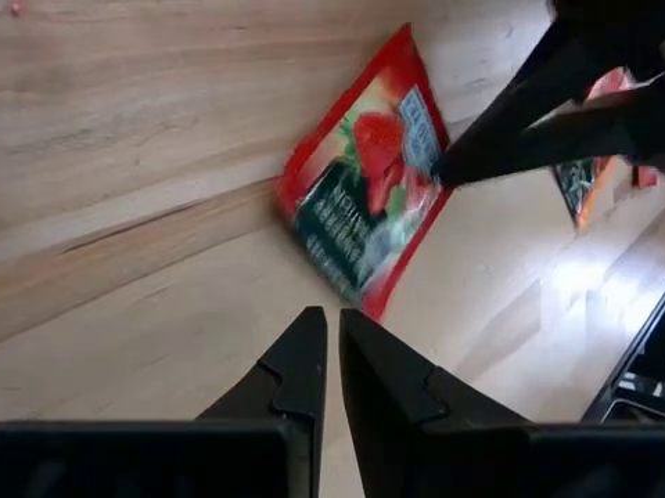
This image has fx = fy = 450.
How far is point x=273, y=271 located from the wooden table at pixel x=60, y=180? I'd say 5.7 cm.
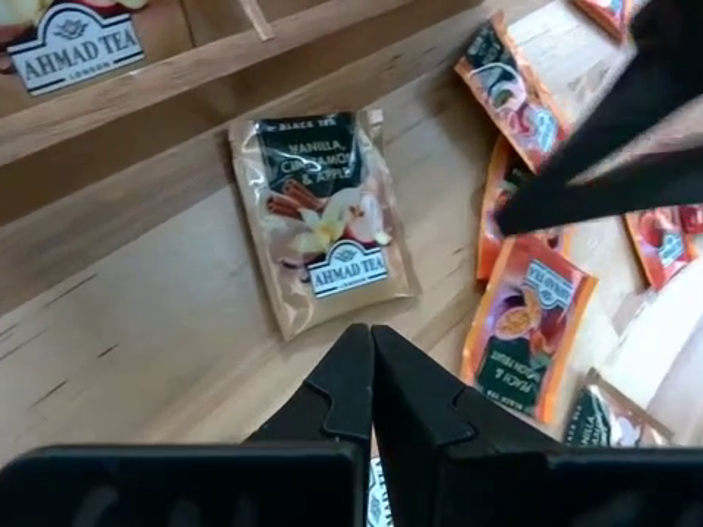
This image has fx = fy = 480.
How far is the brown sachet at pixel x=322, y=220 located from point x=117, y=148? I'd say 7.6 cm.
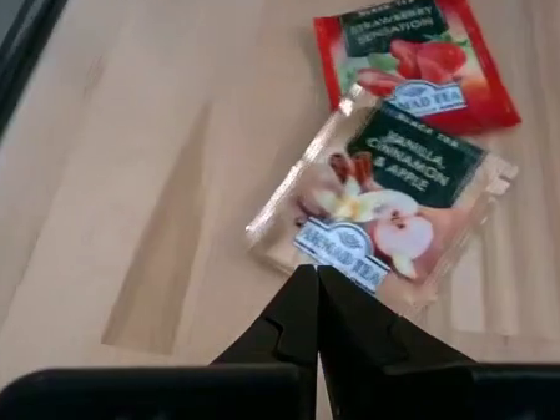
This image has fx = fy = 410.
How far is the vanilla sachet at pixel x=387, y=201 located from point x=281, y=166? I'd say 4.7 cm.
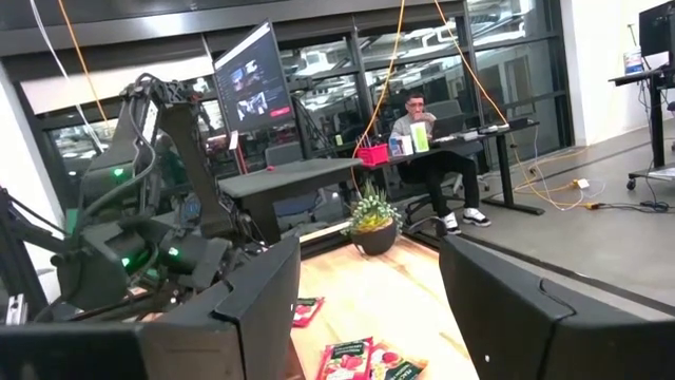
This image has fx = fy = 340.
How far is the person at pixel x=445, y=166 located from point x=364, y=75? I'd say 156.1 cm.
